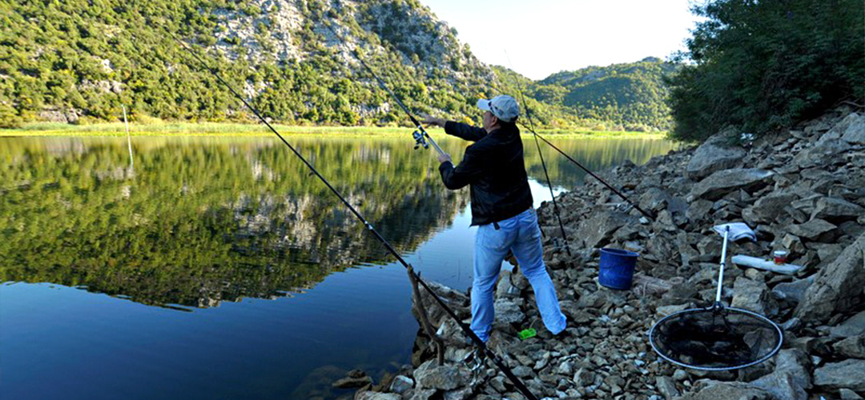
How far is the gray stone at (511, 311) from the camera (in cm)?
490.2
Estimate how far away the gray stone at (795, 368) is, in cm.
302.3
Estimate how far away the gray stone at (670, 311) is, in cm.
433.2
